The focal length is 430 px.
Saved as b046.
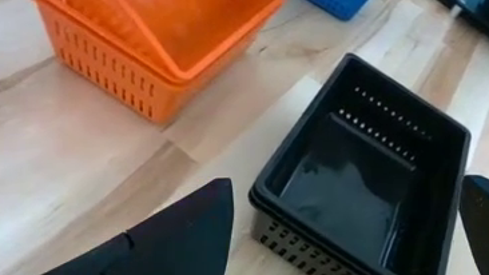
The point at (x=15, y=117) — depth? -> The depth is 28.2 centimeters.
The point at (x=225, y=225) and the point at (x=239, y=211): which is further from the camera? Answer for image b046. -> It would be the point at (x=239, y=211).
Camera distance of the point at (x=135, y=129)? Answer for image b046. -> Looks like 30.1 centimeters.
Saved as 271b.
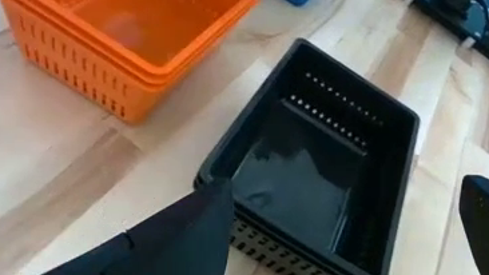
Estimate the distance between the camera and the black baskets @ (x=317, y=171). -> Estimated at 32.7 centimeters.
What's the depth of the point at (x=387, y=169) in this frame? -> It's 30.0 centimeters away.
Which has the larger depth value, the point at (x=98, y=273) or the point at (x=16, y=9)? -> The point at (x=16, y=9), it's more distant.
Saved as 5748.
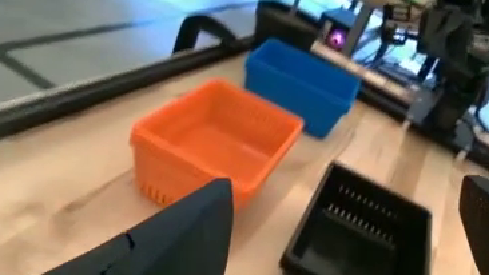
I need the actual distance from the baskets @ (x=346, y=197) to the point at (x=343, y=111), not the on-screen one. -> They're about 15.4 centimeters apart.
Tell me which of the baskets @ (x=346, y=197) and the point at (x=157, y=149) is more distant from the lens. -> The baskets @ (x=346, y=197) are the farther one.
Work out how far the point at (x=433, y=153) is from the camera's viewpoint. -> The camera is 68.1 centimeters from the point at (x=433, y=153).
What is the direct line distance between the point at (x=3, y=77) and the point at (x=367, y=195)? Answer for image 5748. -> About 189.4 centimeters, straight-line.
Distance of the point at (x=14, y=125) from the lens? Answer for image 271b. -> Looks like 27.4 centimeters.
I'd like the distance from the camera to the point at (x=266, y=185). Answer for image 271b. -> Its depth is about 30.2 centimeters.
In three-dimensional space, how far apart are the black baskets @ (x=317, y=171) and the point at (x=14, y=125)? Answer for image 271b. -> About 19.9 centimeters, straight-line.
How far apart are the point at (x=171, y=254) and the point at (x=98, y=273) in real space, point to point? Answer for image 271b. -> Approximately 1.2 centimeters.
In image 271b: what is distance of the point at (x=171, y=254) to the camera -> Looks like 7.3 centimeters.
